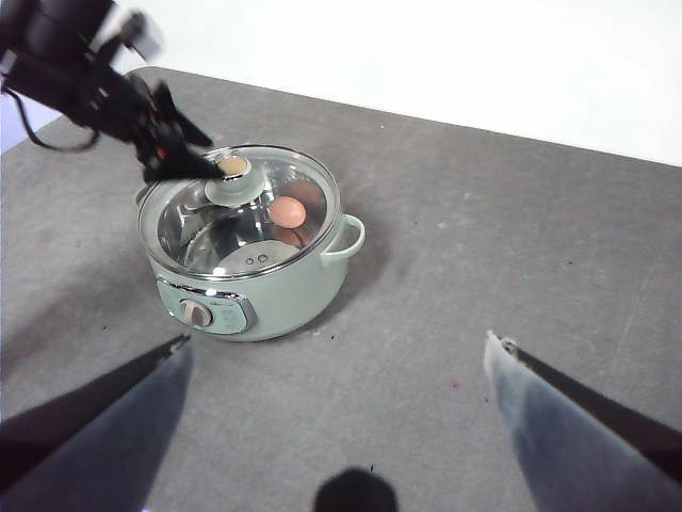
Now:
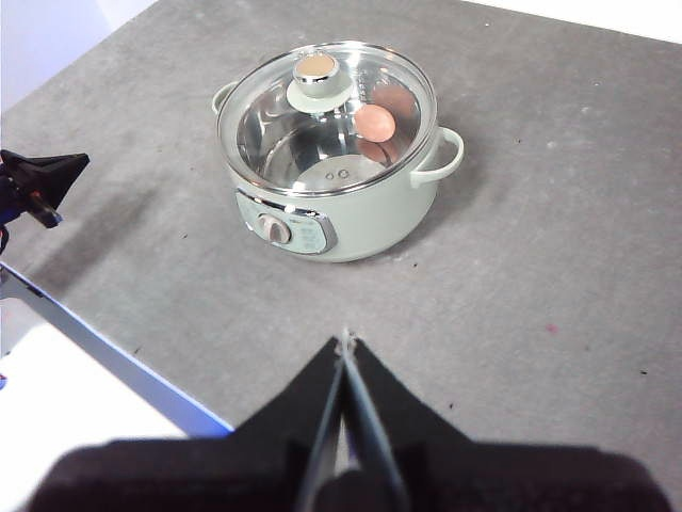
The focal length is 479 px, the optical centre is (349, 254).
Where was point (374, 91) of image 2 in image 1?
[285, 184]
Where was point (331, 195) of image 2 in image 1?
[250, 277]
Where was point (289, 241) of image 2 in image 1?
[210, 323]
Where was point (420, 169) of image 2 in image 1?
[329, 250]
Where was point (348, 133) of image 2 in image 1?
[265, 222]
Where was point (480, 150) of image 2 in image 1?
[383, 232]
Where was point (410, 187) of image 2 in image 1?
[322, 266]
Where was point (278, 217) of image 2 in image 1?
[199, 301]
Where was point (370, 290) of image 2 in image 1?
[291, 365]
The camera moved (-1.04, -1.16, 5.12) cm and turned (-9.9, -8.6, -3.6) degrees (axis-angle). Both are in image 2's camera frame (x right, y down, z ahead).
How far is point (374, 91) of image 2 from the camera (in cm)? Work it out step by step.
Same point in image 1: (285, 184)
Lens distortion: small
With the camera's turn undone = (285, 184) rotated by (9.9, 8.6, 3.6) degrees = (364, 95)
Shift in x = 364 - 374 = -10 px
Pixels from centre = 364 - 349 = 15 px
Depth = (focal length · move right - pixels from centre · move ahead) / shift = (479 · (-1.04) - 15 · 5.12) / (-10) = (-498.16 - 76.8) / (-10) = -574.96 / (-10) = 57.5 cm
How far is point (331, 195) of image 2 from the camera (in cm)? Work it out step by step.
Same point in image 1: (250, 277)
Lens distortion: small
With the camera's turn undone = (250, 277) rotated by (9.9, 8.6, 3.6) degrees = (324, 190)
Shift in x = 324 - 331 = -7 px, too small to triangulate
Estimated depth ≈ 45.4 cm
